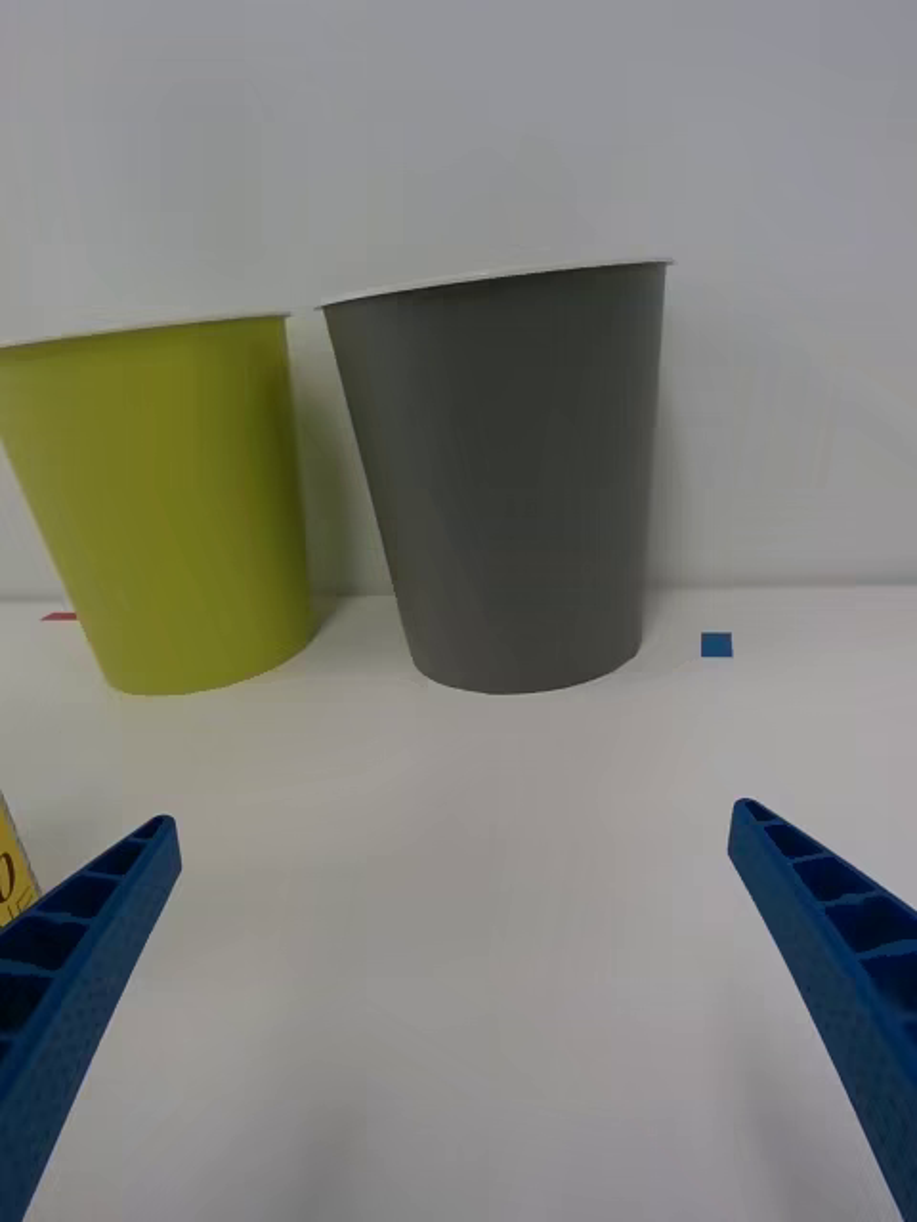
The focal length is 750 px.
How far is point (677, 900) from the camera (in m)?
0.277
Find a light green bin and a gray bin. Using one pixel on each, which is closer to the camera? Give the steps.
Light green bin: pixel (170, 499), depth ≈ 44.9 cm
Gray bin: pixel (507, 464), depth ≈ 38.4 cm
Depths: 38.4 < 44.9
Answer: gray bin
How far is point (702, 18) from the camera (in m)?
0.436
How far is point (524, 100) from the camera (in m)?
0.472
